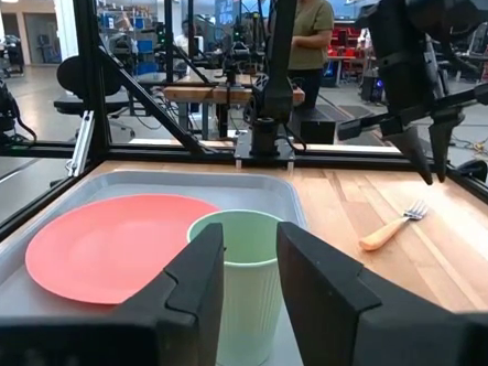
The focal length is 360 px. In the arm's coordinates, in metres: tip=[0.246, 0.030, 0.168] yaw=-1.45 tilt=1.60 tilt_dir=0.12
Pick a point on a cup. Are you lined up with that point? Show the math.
Cup: pixel (250, 282)
Where the gripper would land if lowered straight down: below the picture
Offset right in the picture ≈ 0.010 m
Offset up in the picture ≈ 0.116 m
Picture right, in the arm's axes = (cos(yaw), sin(yaw)) = (cos(-1.45), sin(-1.45)) = (0.121, -0.993)
Picture up, in the arm's axes = (-sin(yaw), cos(yaw)) = (0.993, 0.121)
Move = offset right × picture right + offset up × picture up = 0.010 × (0.121, -0.993) + 0.116 × (0.993, 0.121) = (0.116, 0.004) m
Target = tip + move = (0.246, 0.030) + (0.116, 0.004) = (0.362, 0.034) m
Distance to move = √(0.116² + 0.004²) = 0.116 m
Lined up (within 0.02 m)? 0.116 ≥ 0.02, so no
